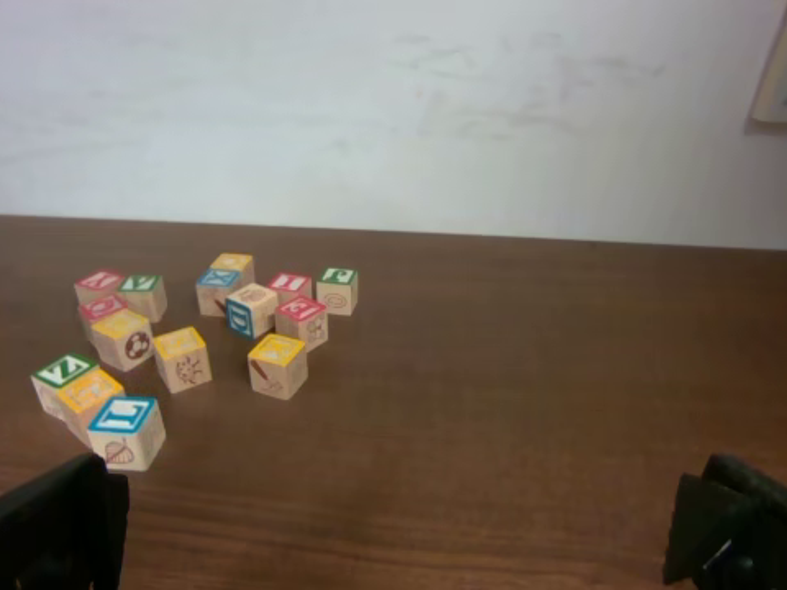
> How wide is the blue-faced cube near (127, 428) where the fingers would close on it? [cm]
4.2 cm
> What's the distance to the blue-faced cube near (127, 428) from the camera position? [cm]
29.9 cm
